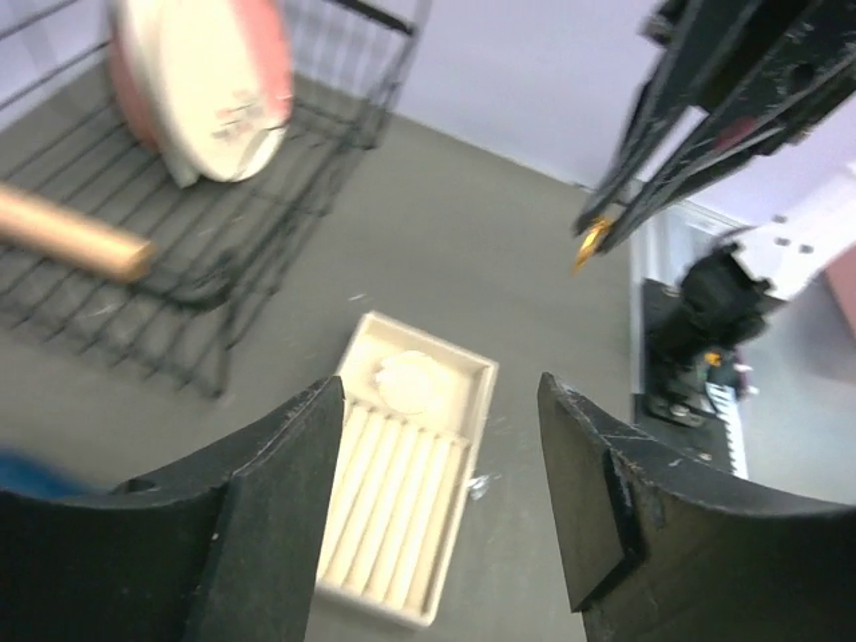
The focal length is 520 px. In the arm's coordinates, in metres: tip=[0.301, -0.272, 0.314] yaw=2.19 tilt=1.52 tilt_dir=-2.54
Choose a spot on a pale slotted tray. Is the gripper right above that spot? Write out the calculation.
Pale slotted tray: pixel (405, 467)
Where the gripper would land: (343, 582)
Gap right in the picture: about 0.042 m
Gap up in the picture: about 0.090 m
Picture right, in the arm's axes = (cos(yaw), sin(yaw)) = (cos(2.19), sin(2.19)) = (-0.580, 0.814)
Picture up, in the arm's axes = (-sin(yaw), cos(yaw)) = (-0.814, -0.580)
Move = gap right * picture right + gap up * picture up = 0.042 * (-0.580, 0.814) + 0.090 * (-0.814, -0.580) = (-0.098, -0.018) m
Goal = tip + move = (0.301, -0.272) + (-0.098, -0.018) = (0.203, -0.290) m
Distance to move = sqrt((-0.098)^2 + (-0.018)^2) = 0.100 m
Lined up (within 0.02 m)? 0.100 >= 0.02, so no
